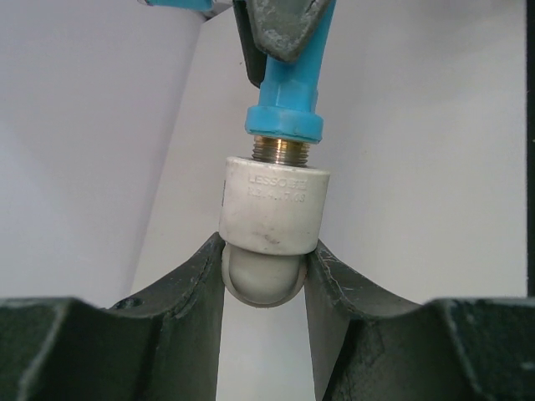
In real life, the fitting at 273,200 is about six centimetres long.
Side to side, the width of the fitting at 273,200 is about four centimetres.
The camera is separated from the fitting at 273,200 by eleven centimetres.
